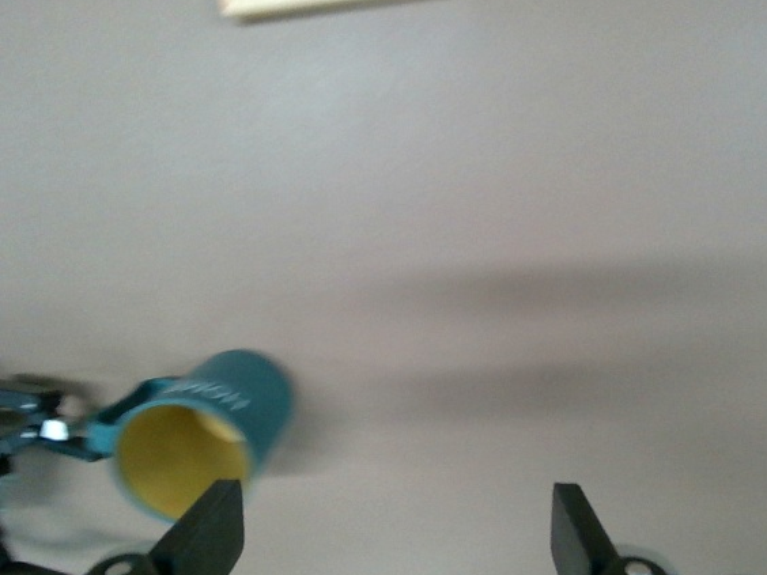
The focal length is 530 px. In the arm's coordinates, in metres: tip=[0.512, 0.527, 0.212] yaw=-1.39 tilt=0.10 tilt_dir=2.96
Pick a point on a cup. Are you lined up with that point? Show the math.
Cup: at (185, 432)
Where the gripper would land: (430, 324)
Gap right in the image ≈ -0.168 m
Gap up in the image ≈ -0.067 m
Image right, in the arm's axes = (cos(yaw), sin(yaw)) = (cos(-1.39), sin(-1.39)) = (0.180, -0.984)
Image up, in the arm's axes = (-sin(yaw), cos(yaw)) = (0.984, 0.180)
Move = gap right × image right + gap up × image up = -0.168 × (0.180, -0.984) + (-0.067) × (0.984, 0.180) = (-0.096, 0.153) m
Target = tip + move = (0.512, 0.527) + (-0.096, 0.153) = (0.416, 0.680) m
Distance to move = √((-0.096)² + 0.153²) = 0.181 m
Lined up (within 0.02 m)? 0.181 ≥ 0.02, so no
